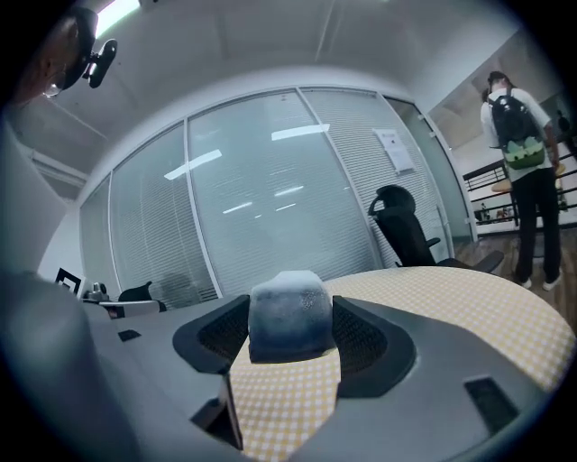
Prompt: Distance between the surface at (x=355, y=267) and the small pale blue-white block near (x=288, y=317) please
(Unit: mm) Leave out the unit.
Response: 900

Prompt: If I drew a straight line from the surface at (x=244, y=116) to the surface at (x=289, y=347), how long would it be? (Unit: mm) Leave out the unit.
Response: 1348

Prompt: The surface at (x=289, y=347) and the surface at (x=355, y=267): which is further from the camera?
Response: surface at (x=355, y=267)

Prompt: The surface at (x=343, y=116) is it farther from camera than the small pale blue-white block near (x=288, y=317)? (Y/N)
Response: Y

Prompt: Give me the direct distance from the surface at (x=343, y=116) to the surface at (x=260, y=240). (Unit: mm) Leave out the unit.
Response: 1279

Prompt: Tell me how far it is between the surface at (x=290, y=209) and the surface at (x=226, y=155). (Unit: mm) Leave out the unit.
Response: 608

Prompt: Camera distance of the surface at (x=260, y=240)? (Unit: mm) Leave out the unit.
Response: 818

